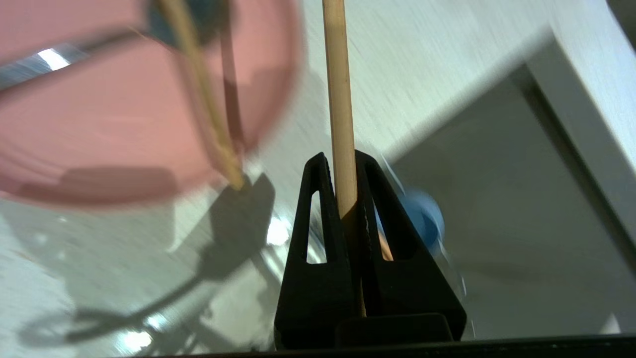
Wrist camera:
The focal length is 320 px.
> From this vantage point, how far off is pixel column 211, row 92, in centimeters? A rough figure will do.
20 centimeters.
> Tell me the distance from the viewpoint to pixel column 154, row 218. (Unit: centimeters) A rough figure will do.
20 centimeters.
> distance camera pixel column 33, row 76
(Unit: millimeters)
174 millimeters.
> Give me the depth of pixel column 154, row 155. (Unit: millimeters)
188 millimeters.
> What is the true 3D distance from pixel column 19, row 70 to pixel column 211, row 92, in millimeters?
97 millimeters.
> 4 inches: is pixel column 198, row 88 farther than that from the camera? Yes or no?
Yes.
